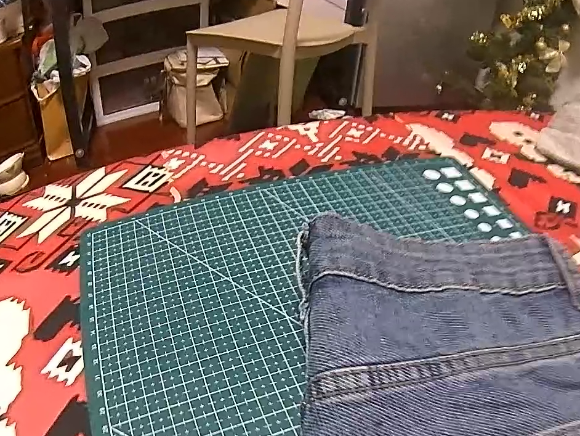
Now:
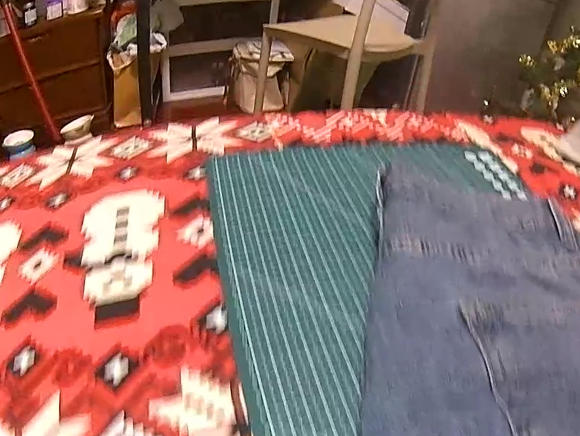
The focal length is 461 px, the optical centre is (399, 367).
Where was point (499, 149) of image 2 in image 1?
[466, 157]
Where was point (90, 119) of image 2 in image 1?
[21, 157]
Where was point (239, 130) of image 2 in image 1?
[128, 180]
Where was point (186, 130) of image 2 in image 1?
[66, 191]
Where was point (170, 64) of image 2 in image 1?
[100, 85]
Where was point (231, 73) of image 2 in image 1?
[164, 87]
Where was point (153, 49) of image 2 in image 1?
[77, 73]
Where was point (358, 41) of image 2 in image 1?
[289, 37]
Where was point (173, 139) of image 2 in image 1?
[50, 206]
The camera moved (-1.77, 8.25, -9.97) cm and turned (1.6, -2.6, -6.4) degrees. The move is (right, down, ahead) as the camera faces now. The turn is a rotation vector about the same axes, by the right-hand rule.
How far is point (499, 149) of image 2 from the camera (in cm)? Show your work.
Match in image 1: (466, 157)
Lens distortion: too large to triangulate
Depth ≈ 48.0 cm
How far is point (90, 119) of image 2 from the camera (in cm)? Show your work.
Match in image 1: (21, 157)
Lens distortion: too large to triangulate
Depth ≈ 113.3 cm
